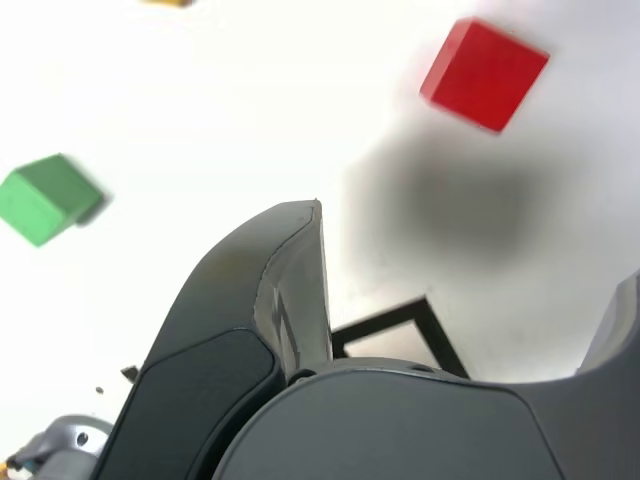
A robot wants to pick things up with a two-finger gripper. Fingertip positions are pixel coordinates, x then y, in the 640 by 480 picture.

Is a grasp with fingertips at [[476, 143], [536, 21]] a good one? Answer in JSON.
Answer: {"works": true}

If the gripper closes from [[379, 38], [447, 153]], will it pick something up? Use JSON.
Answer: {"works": false, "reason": "slips"}

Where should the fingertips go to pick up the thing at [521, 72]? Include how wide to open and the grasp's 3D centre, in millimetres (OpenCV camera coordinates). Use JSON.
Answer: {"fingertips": [[416, 45], [517, 112]], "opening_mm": 67, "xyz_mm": [82, -87, 209]}

